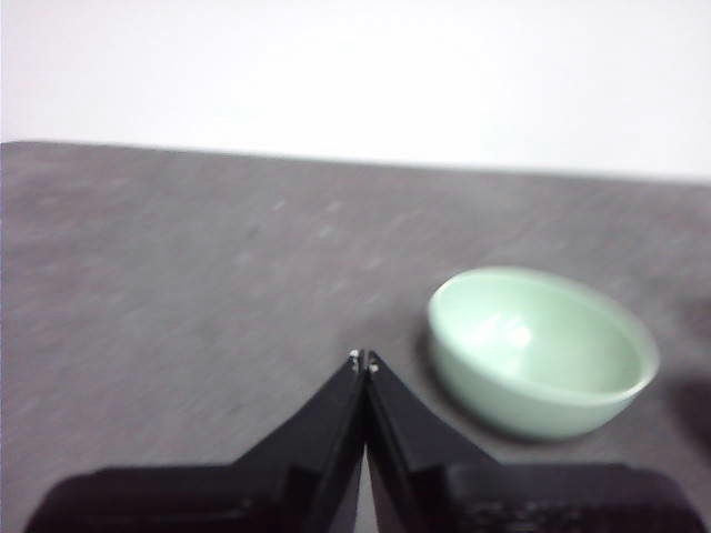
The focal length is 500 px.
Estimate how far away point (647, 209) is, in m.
0.73
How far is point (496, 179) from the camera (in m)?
0.78
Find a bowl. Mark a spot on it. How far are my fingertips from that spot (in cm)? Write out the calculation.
Where the fingertips would meet: at (363, 369), depth ≈ 13.3 cm
Bowl: at (537, 352), depth ≈ 36.5 cm
Forward = object depth - fingertip depth = 36.5 - 13.3 = 23.2 cm
Right of the fingertips ≈ 12.5 cm
Down from the fingertips ≈ 3.5 cm
Straight-line distance = sqrt(forward^2 + right^2 + down^2) = sqrt(23.2^2 + 12.5^2 + 3.5^2) = 26.6 cm
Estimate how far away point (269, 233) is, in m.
0.52
